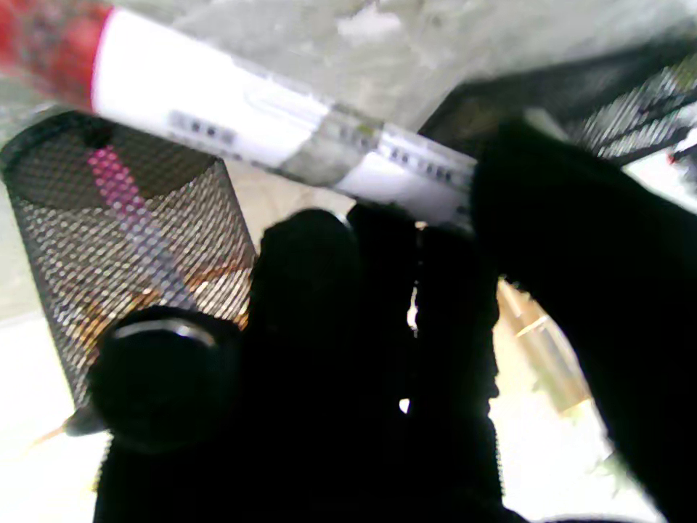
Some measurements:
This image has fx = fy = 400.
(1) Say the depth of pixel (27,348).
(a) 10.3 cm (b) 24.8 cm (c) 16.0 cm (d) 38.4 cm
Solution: d
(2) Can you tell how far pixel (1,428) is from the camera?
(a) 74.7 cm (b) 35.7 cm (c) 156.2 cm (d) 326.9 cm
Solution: b
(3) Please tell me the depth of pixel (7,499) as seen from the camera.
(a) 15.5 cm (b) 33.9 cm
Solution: b
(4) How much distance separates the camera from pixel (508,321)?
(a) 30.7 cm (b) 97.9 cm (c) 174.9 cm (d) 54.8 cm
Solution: d
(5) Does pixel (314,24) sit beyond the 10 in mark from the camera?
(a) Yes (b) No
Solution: b
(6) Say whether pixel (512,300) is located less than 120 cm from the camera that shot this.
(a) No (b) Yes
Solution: b
